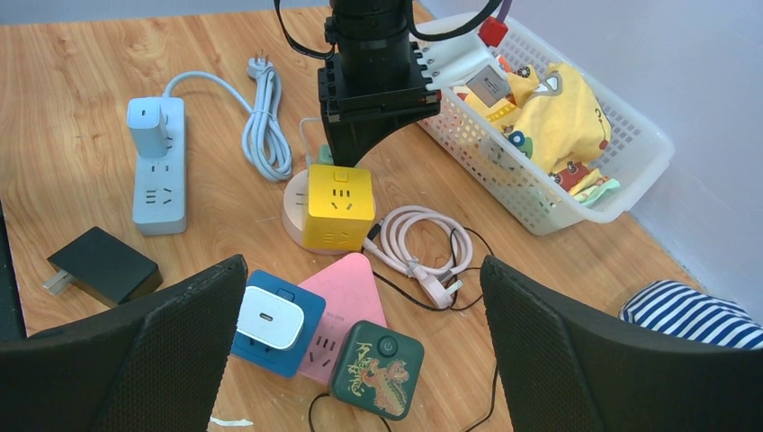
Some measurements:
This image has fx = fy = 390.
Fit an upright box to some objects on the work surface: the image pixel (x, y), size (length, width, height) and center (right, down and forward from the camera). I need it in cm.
1. coiled white cable: [264, 144]; [21.2, 13.6, 4.2]; [-18.6, -12.4, 46.2] cm

